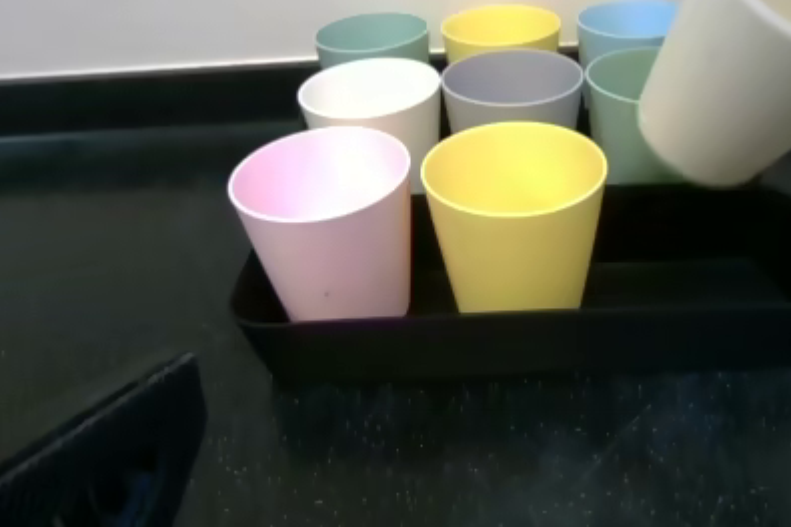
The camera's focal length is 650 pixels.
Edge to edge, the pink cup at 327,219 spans 6.9 centimeters.
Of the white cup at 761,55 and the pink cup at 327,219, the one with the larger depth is the pink cup.
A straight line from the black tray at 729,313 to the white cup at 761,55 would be 10.9 centimeters long.
